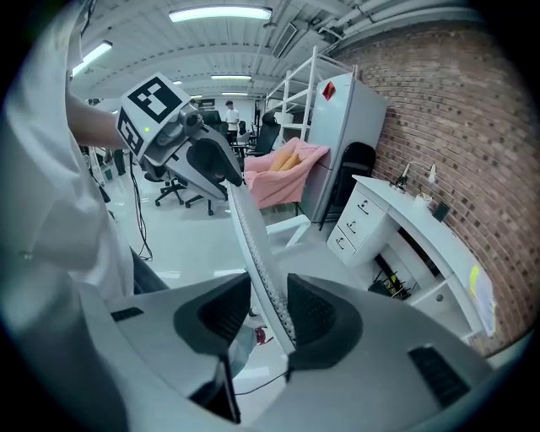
What is the distance between the camera and the spot at (158, 272) (m)?
0.83
What is the distance between the camera and the spot at (357, 191) (m)?
0.84
What is the distance between the camera and the spot at (250, 108) (m)?
4.34
What is the distance between the camera and the spot at (241, 140) (m)?
3.32
What is the distance between the camera and the spot at (194, 221) (m)?
1.34
What is the distance between the camera and the spot at (321, 102) (m)?
1.00
Distance of the spot at (173, 187) from the lens (m)?
1.58
How far does the spot at (250, 108) sit from the spot at (173, 187) (m)?
4.79
